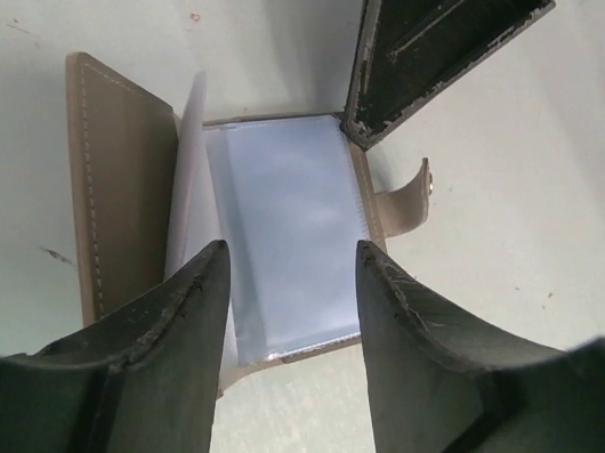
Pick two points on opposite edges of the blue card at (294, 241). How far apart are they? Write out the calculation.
Actual size ~ 10.1 cm
Edge pixels: (276, 119), (311, 351)
Size in pixels = sqrt((311 - 276)**2 + (351 - 119)**2) = 235 px
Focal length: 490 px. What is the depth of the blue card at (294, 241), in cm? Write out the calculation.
Distance from the camera = focal length * actual size / size in pixels = 490 * 10.1 / 235 = 21.1 cm
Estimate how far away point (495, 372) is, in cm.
4.4
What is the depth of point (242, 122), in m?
0.214
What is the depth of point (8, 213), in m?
0.172
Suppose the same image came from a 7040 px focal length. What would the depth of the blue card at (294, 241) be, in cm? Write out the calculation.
Distance from the camera = focal length * actual size / size in pixels = 7040 * 10.1 / 235 = 302.6 cm
